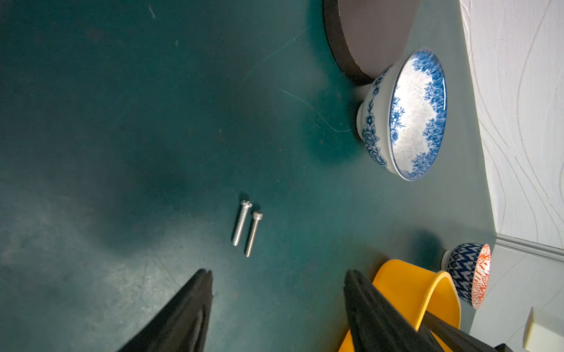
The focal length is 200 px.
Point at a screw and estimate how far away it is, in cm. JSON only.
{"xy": [257, 215], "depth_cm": 15.7}
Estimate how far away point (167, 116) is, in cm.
12.3
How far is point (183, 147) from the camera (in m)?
0.129
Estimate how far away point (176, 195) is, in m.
0.129
